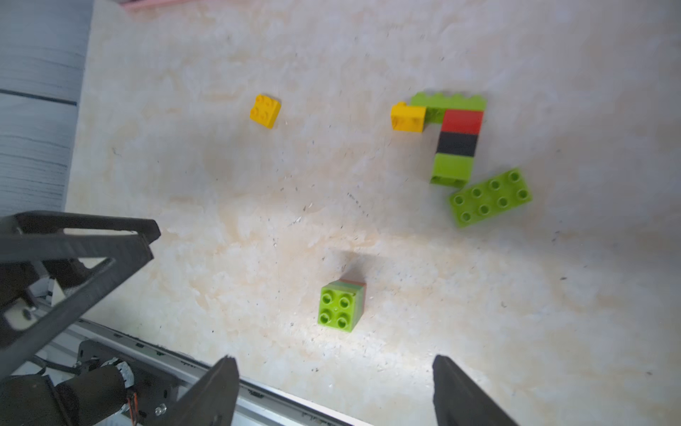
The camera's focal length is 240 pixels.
Input: In terms of the image's left and right, which way does the yellow brick seen at [266, 108] go to reach the green brick seen at [502, 192]?
Output: right
Input: To be placed on the green brick seen at [502, 192], does the yellow brick seen at [266, 108] have to go down or up in the frame?
Output: down
Input: Looking at this image, is the yellow brick seen at [266, 108] narrow enough for a gripper whose fingers open to 20 mm? Write 1 for yes and 0 for no.
Output: 0
